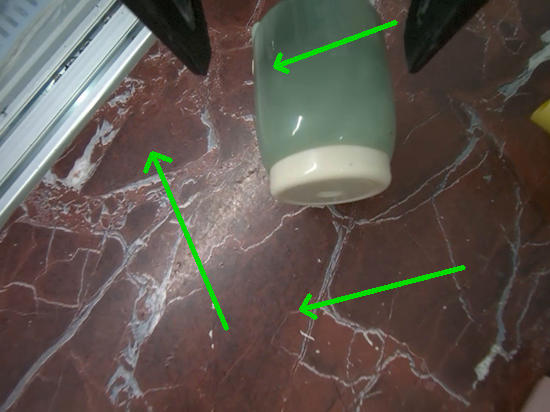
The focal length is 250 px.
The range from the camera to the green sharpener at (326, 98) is 0.08 metres.
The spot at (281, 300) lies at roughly 0.15 metres from the camera.
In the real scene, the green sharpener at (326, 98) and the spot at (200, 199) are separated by 0.12 metres, point to point.
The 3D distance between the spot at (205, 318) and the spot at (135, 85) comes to 0.17 metres.
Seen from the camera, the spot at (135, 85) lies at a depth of 0.21 metres.
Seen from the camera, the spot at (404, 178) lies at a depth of 0.15 metres.
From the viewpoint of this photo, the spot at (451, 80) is 0.15 metres away.
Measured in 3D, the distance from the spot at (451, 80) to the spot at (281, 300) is 0.18 metres.
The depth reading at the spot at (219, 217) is 0.17 metres.
